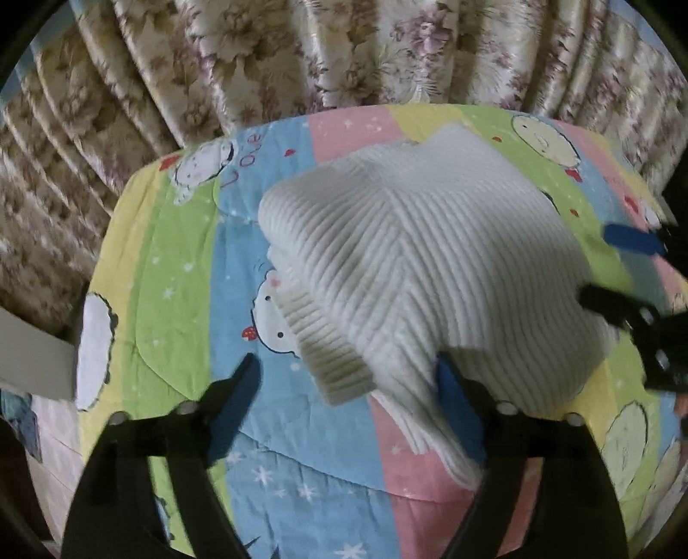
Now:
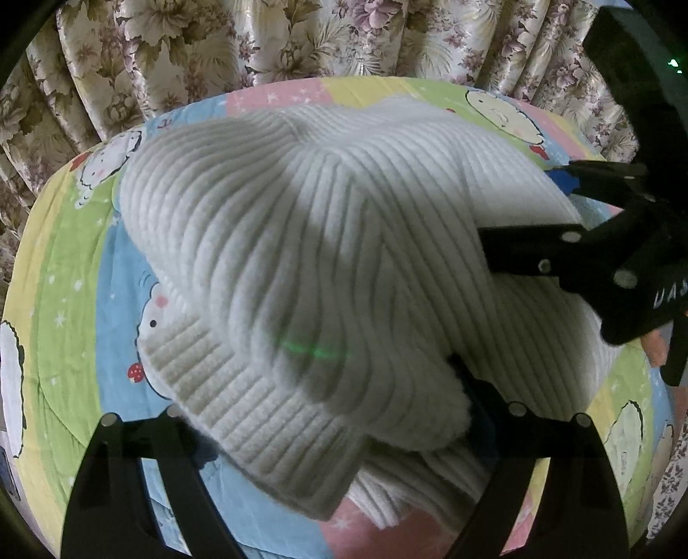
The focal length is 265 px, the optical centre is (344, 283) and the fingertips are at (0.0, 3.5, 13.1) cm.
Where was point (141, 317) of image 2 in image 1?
[257, 294]
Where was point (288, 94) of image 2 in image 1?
[362, 121]
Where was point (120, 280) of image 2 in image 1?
[235, 265]
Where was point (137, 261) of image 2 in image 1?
[252, 251]
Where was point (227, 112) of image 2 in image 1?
[312, 134]
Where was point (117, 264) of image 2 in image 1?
[231, 253]
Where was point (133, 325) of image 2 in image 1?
[249, 299]
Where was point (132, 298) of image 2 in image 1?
[248, 279]
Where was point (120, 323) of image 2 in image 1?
[237, 297]
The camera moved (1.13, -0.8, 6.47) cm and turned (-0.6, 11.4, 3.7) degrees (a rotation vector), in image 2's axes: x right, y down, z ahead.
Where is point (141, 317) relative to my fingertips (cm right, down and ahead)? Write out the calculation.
Same point in image 1: (257, 294)
Lens distortion: too large to triangulate
Estimated depth ~ 12.0 cm
Right of the camera ~ -11.8 cm
Down from the camera ~ 2.0 cm
Offset = (right, down, depth) - fingertips = (-11.8, 2.0, 12.0) - (0.0, 3.5, 13.1) = (-11.8, -1.5, -1.1) cm
If I closed now, would that point be between the fingertips? no
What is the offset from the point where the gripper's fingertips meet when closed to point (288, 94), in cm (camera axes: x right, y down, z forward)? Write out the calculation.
Same point in image 1: (362, 121)
Lens distortion: too large to triangulate
Estimated depth ~ 23.0 cm
Right of the camera ~ -6.1 cm
Down from the camera ~ -20.5 cm
Offset = (right, down, depth) - fingertips = (-6.1, -20.5, 23.0) - (0.0, 3.5, 13.1) = (-6.1, -24.0, 9.9) cm
If I closed now, would that point be between the fingertips? no
